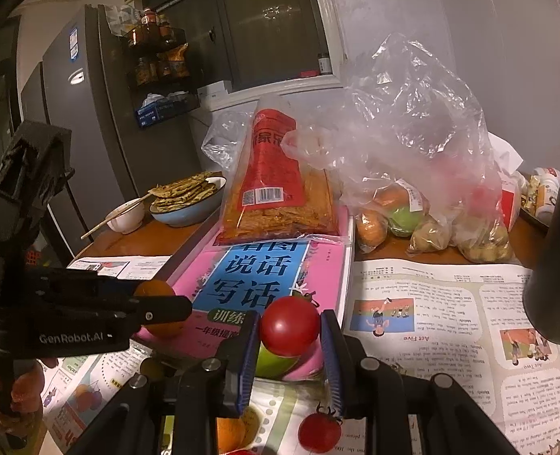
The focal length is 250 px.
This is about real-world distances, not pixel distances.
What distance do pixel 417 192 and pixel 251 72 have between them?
131.8 cm

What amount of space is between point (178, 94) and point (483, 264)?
126.5 centimetres

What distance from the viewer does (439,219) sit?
0.25 metres

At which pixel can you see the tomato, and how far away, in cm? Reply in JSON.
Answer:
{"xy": [290, 325], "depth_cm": 10.0}

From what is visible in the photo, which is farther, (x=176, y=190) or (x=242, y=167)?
(x=176, y=190)

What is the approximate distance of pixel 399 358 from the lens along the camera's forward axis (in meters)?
0.17

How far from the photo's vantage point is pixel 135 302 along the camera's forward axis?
0.400 ft

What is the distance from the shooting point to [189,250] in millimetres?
341

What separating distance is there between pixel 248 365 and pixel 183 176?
4.495 ft

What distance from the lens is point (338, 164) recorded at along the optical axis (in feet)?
0.95

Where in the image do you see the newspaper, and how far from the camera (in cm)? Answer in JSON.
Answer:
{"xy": [455, 334], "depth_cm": 16.5}

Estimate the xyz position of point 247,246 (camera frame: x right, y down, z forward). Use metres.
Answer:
(-0.047, 0.027, 0.352)

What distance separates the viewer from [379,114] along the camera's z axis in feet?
0.82

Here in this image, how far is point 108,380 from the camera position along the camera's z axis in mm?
183

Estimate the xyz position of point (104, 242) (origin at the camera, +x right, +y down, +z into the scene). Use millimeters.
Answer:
(-462, 27, 528)

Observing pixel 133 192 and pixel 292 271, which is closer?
pixel 292 271

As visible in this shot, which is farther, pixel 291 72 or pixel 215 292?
pixel 291 72

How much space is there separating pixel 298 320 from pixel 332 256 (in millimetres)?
199

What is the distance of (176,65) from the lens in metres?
0.96
